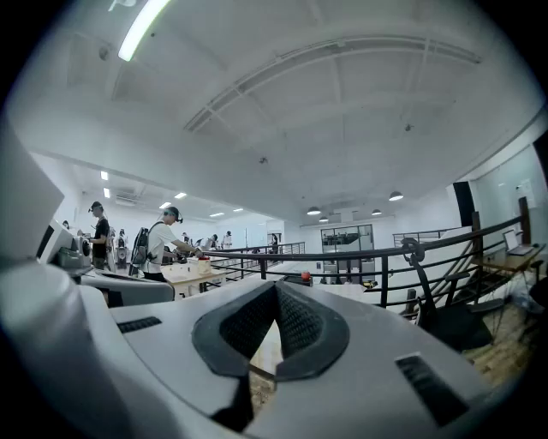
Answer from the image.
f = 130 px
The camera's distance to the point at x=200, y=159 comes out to 8 ft.
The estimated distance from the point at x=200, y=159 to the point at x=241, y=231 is 13 ft.
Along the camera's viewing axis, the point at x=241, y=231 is 20 ft out.
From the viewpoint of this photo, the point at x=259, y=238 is 19 ft away.
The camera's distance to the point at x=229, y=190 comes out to 10 ft.
